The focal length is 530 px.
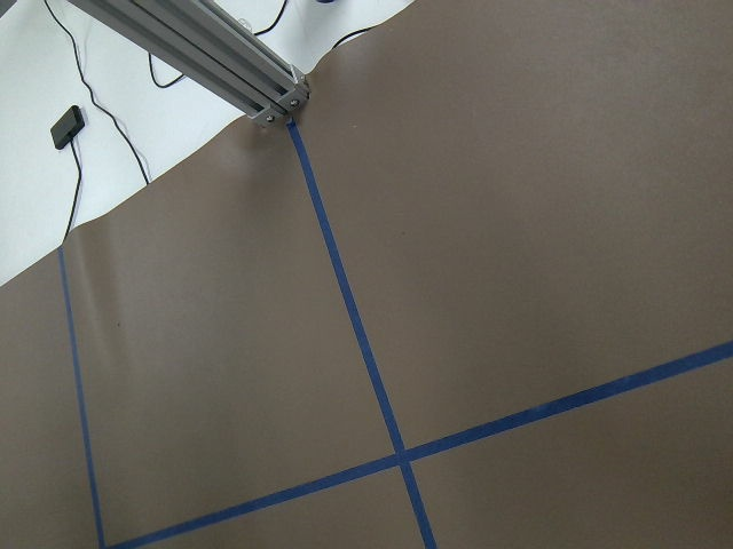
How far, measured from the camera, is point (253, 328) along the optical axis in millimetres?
552

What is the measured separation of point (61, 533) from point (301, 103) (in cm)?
59.0

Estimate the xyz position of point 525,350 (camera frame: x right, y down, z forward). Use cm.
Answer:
(12.7, 6.2, 42.3)

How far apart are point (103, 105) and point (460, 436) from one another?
0.822 metres

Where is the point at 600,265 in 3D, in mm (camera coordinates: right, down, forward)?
(180, -5, 407)

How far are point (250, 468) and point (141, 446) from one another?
0.158 m

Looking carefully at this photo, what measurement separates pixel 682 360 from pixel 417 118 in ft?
0.985

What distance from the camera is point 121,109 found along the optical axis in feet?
2.883

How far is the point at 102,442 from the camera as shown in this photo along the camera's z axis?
2.073ft

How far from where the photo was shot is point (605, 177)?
1.361ft

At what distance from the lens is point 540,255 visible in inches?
16.89

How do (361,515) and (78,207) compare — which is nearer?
(361,515)

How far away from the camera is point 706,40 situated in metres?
0.396

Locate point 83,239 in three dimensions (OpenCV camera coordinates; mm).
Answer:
(-379, -44, 706)

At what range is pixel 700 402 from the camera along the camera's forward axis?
36.4 cm

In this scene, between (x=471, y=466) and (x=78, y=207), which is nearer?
(x=471, y=466)

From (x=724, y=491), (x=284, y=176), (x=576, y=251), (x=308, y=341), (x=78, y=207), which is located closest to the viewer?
(x=724, y=491)

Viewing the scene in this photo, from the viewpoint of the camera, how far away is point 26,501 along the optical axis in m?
0.681

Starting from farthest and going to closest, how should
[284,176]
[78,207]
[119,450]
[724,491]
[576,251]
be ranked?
[78,207] > [119,450] > [284,176] > [576,251] > [724,491]

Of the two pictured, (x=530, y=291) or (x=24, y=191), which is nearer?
(x=530, y=291)

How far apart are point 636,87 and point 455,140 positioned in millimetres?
149

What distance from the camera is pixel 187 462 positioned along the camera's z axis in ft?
1.859

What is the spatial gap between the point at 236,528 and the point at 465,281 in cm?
33.5
